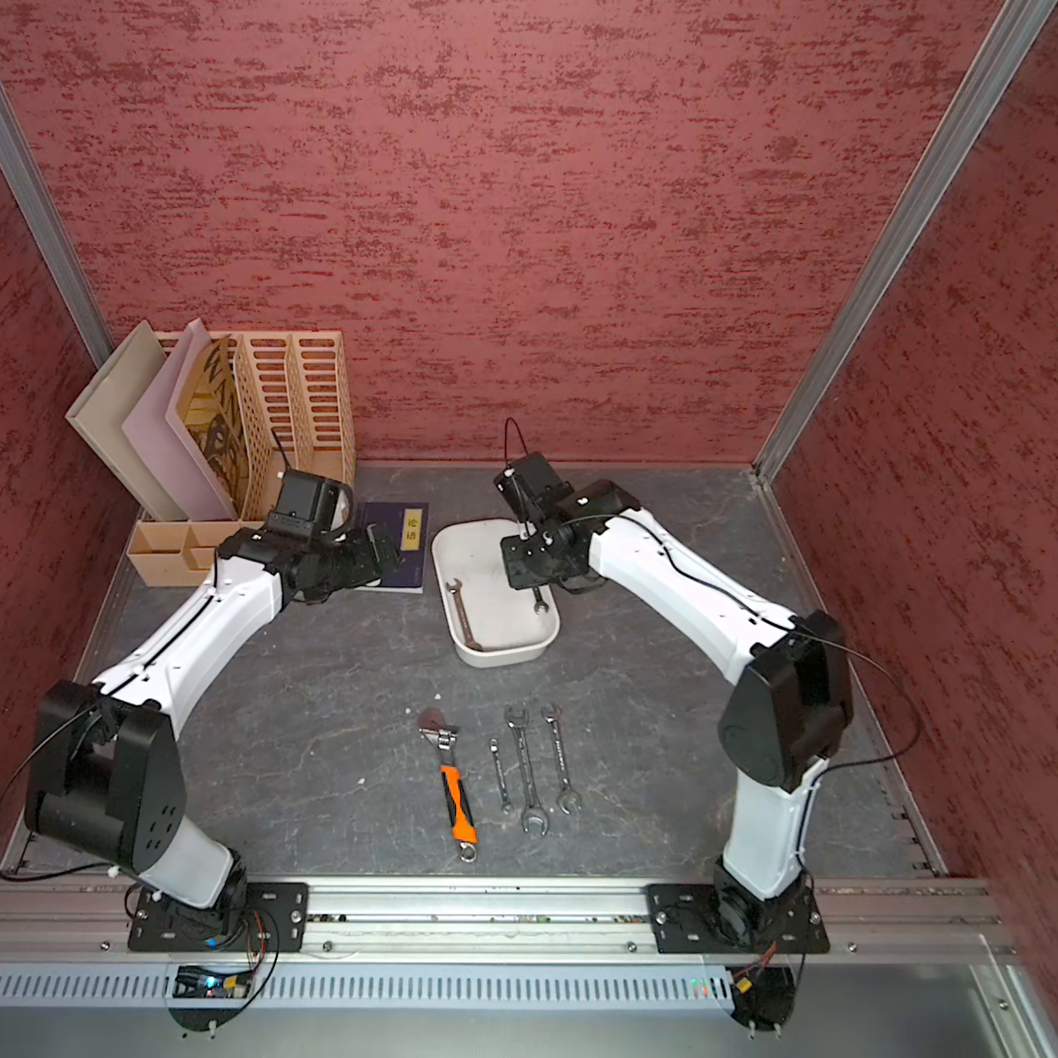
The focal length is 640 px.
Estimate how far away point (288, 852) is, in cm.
80.3
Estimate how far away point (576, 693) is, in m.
0.95
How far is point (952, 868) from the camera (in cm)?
83.1
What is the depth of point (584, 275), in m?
0.97
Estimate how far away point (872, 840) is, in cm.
82.1
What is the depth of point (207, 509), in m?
1.00
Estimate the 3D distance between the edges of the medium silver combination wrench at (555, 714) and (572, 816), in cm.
13.5
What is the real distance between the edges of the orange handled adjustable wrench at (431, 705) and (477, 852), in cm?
20.1
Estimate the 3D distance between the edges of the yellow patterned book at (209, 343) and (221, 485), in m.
0.23
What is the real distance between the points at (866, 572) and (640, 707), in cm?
42.4
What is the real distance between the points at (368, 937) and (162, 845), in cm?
38.4
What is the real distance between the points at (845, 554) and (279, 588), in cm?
94.0
